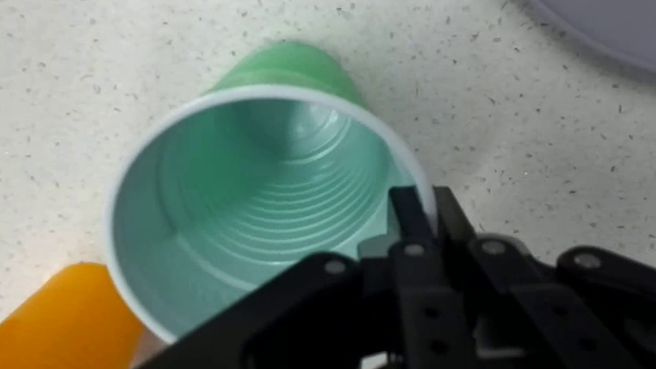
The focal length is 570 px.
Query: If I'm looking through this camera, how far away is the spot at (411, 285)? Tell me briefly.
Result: About 0.109 m from the camera.
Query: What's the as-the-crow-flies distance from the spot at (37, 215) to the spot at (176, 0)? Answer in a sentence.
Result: They're about 0.142 m apart.
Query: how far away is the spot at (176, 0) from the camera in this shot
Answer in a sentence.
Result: The depth is 0.244 m.
